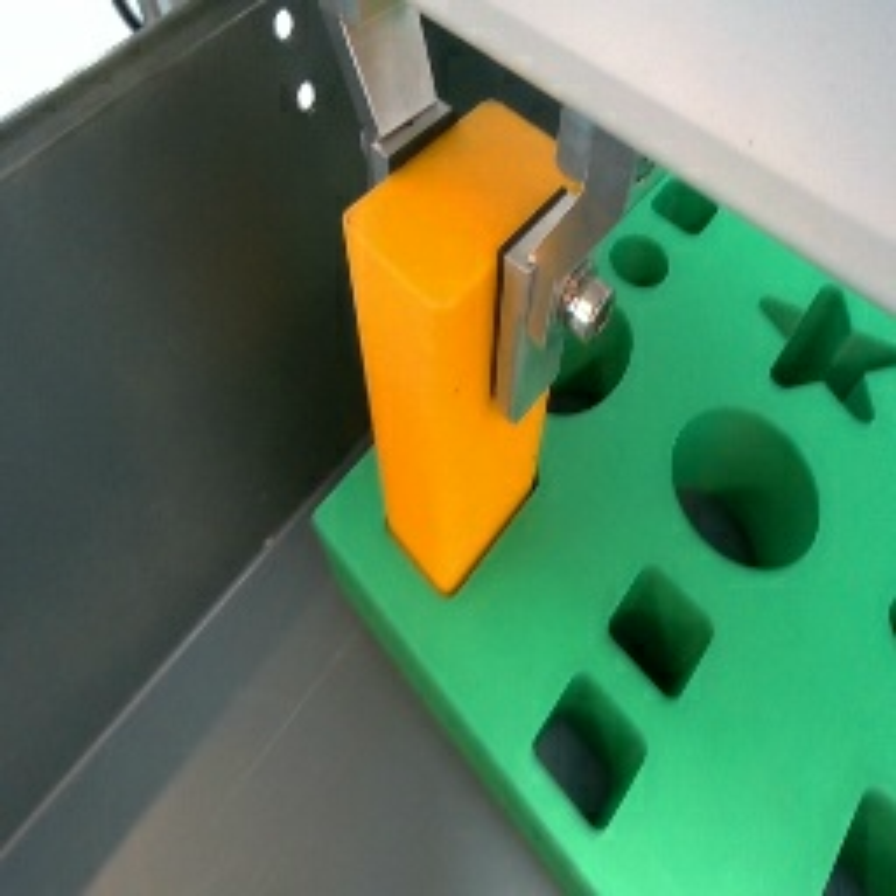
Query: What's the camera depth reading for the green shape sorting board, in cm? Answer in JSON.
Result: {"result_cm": 20.1}
